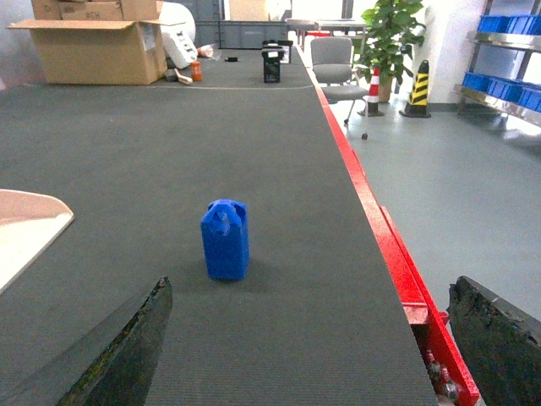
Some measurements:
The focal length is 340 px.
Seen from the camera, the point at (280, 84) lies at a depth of 1529mm.
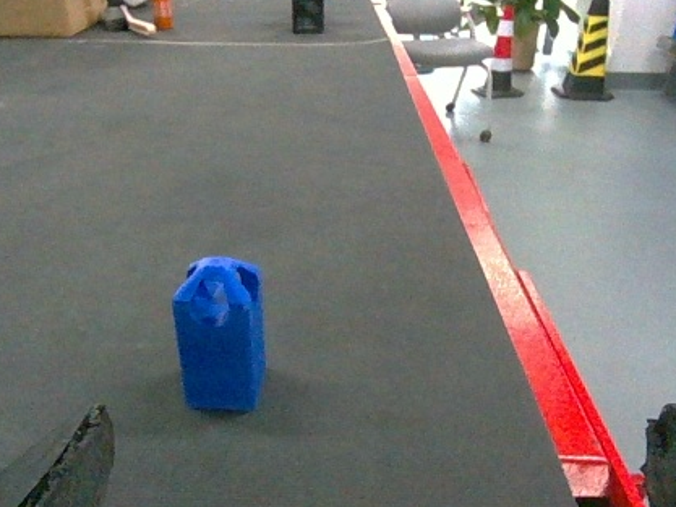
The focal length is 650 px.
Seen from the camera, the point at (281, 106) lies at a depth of 1038mm.
